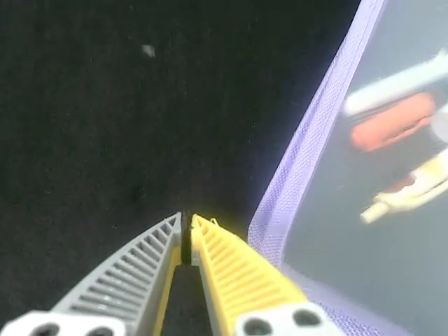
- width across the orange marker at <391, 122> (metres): 0.018
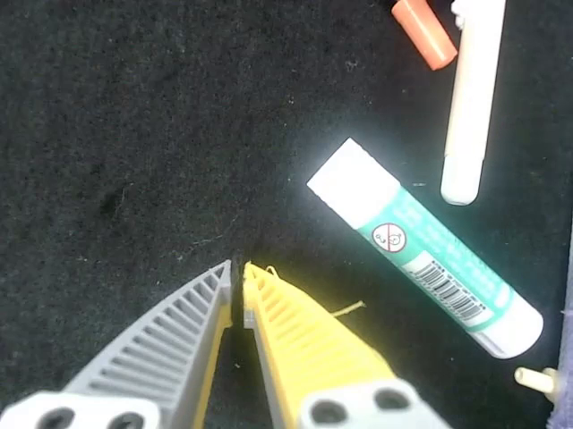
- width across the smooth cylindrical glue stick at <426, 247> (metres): 0.018
